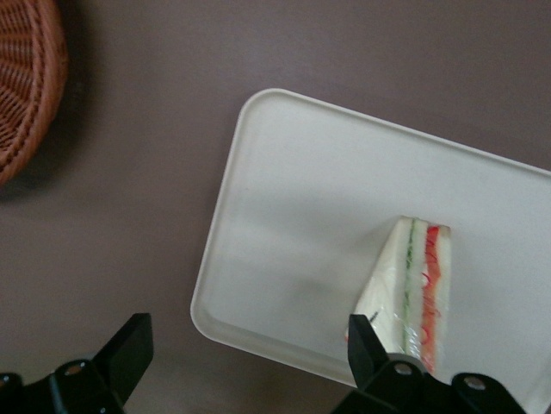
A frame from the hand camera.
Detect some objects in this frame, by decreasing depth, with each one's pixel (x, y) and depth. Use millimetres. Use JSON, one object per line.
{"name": "white plastic tray", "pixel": [312, 192], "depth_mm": 318}
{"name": "brown wicker basket", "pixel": [34, 59], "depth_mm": 271}
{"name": "wrapped sandwich", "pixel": [405, 299], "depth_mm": 248}

